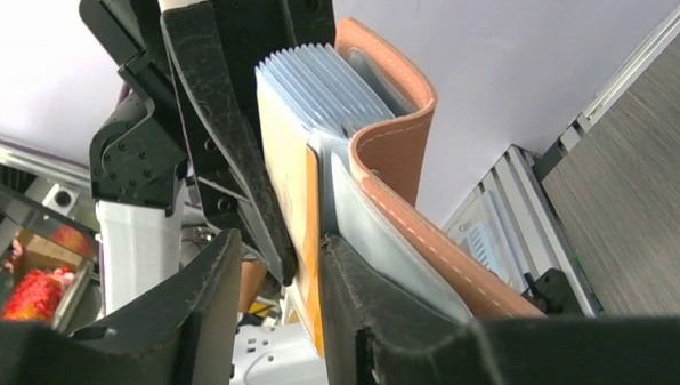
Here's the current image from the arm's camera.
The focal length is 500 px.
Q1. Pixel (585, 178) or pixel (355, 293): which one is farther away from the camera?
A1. pixel (585, 178)

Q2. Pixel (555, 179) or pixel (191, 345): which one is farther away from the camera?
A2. pixel (555, 179)

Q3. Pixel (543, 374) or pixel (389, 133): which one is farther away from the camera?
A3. pixel (389, 133)

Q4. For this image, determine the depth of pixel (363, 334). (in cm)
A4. 7.3 centimetres

